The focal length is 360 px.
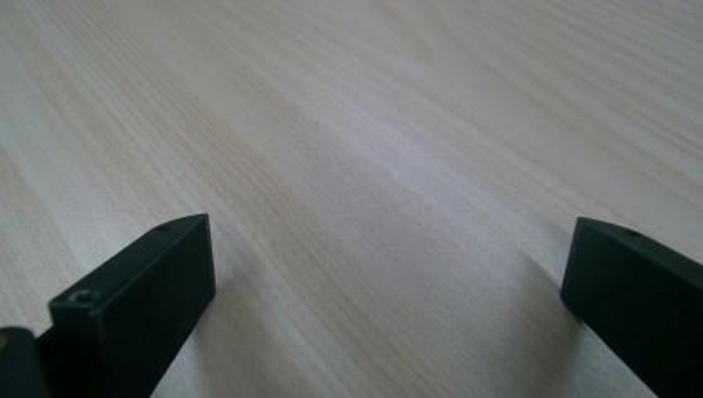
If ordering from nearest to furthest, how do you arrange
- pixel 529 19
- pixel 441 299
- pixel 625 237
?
1. pixel 625 237
2. pixel 441 299
3. pixel 529 19

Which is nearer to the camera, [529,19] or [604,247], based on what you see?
[604,247]

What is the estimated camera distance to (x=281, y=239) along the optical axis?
10.1cm

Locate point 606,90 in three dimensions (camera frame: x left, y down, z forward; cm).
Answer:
(-9.1, -3.9, 12.7)

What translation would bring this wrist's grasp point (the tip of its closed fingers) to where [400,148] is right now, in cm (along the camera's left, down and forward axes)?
(-0.7, -2.3, 0.3)

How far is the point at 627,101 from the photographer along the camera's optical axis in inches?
4.91

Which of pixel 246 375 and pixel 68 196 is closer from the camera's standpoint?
pixel 246 375

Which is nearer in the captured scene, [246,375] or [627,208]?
[246,375]

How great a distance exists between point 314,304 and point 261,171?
0.044 metres

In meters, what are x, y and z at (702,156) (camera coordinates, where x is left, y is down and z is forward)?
(-0.112, -0.013, 0.114)

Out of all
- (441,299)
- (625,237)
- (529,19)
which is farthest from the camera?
(529,19)

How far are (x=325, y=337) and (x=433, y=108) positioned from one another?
0.266 ft

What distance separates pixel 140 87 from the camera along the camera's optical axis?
0.421 ft

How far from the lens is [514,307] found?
9.2 cm

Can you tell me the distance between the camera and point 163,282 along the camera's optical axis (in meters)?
0.064

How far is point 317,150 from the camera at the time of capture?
0.115m

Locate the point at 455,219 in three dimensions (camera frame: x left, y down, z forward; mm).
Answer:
(-30, 6, 104)

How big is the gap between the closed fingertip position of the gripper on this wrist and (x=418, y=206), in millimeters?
14

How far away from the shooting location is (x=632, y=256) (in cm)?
6.4

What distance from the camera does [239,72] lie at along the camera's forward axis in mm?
131

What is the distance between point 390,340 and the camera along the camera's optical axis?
0.088m

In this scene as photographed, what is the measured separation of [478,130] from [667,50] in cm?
8.8

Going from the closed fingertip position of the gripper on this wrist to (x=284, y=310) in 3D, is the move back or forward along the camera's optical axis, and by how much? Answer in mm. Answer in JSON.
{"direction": "back", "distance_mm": 21}

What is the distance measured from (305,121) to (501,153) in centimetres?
6.4

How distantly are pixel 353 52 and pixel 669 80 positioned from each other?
115 millimetres

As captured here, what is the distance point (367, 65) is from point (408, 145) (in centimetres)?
3.8

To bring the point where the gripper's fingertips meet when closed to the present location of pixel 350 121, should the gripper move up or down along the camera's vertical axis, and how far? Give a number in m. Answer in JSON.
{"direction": "up", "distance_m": 0.032}
